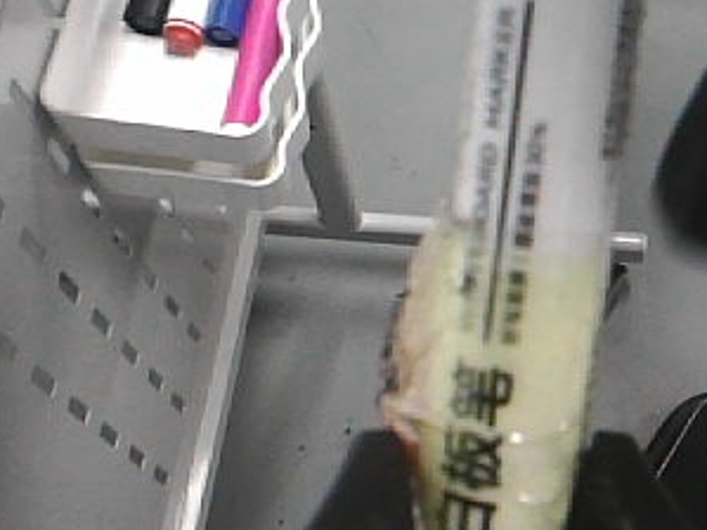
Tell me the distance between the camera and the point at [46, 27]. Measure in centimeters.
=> The z-distance from the camera to the point at [46, 27] is 45.4cm.
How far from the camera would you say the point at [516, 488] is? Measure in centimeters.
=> From the viewpoint of this photo, the point at [516, 488] is 10.2cm away.
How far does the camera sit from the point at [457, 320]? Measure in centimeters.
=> From where the picture was taken, the point at [457, 320] is about 10.0cm away.
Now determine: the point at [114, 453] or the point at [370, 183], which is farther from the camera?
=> Between the point at [114, 453] and the point at [370, 183], the one lying at greater depth is the point at [370, 183].
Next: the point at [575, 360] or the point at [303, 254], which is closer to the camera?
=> Depth-wise, of the point at [575, 360] and the point at [303, 254], the nearer is the point at [575, 360].
